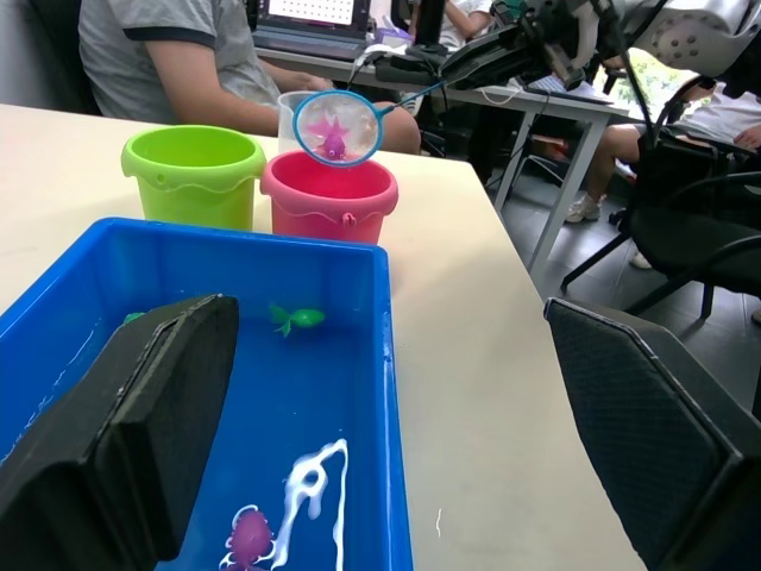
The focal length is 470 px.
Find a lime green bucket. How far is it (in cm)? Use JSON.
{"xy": [194, 171], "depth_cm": 37.8}
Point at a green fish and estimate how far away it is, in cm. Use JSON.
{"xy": [302, 318], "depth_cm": 34.2}
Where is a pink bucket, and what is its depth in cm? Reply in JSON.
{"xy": [321, 201], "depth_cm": 37.1}
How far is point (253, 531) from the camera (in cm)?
21.8
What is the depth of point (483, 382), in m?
0.342
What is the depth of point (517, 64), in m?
0.391
